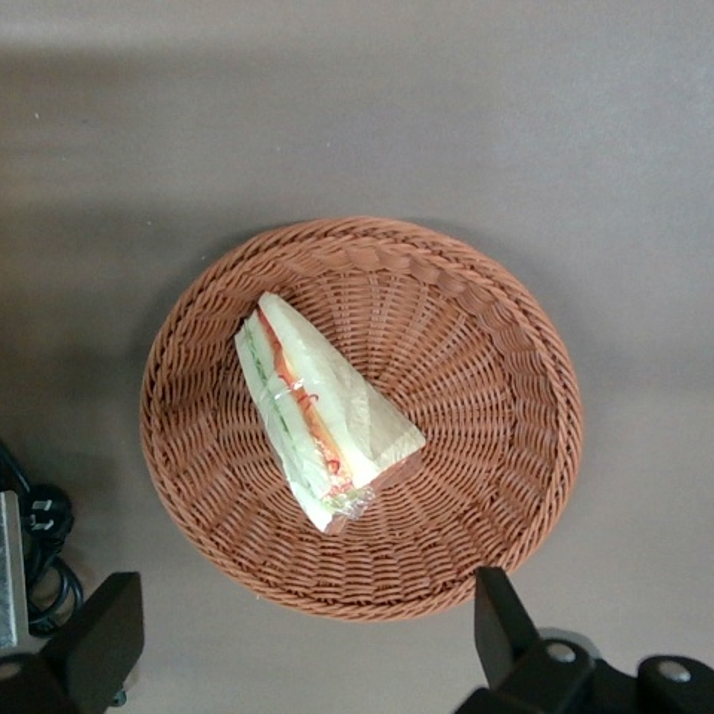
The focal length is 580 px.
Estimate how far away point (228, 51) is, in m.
0.357
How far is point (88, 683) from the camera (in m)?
0.116
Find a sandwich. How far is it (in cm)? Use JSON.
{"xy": [320, 412], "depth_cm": 32.6}
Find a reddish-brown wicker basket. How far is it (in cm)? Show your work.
Location: (505, 446)
Edges: (140, 418), (580, 418)
Size in pixels = 580 - 140 = 440 px
True size ≈ 28.9 cm
Distance = focal length × true size / size in pixels = 580 × 28.9 / 440 = 38.1 cm
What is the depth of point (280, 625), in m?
0.501
